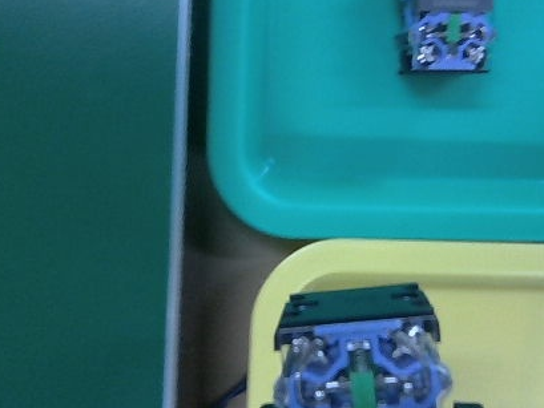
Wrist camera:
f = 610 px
Operator: Hey, which is nearer the camera, the spot at pixel <152, 17> or the spot at pixel <256, 378>?
Robot: spot at pixel <152, 17>
Operator: When you look at this picture and think about how far things are from the camera, which would you say is nearer, the spot at pixel <495, 314> or the spot at pixel <128, 109>?
Robot: spot at pixel <128, 109>
Operator: What is the depth value of the spot at pixel <129, 262> in millimetres? Just the number.
Robot: 206
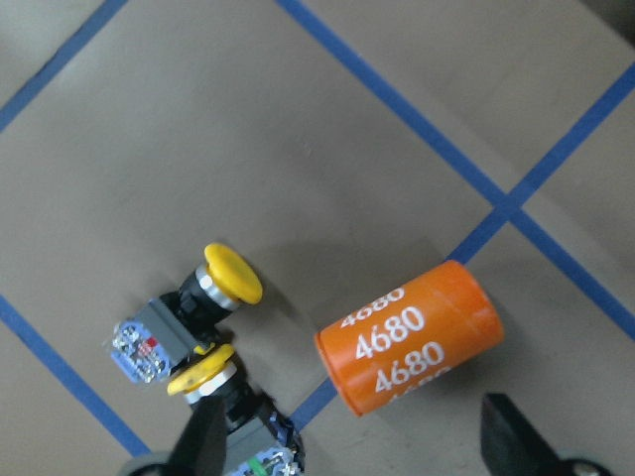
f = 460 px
Operator: Hey, which is nearer the camera, the spot at pixel <76, 356> or the spot at pixel <197, 378>?
Robot: spot at pixel <197, 378>
Operator: What is the depth value of the spot at pixel <175, 76> in millimetres? Just the number.
Robot: 259
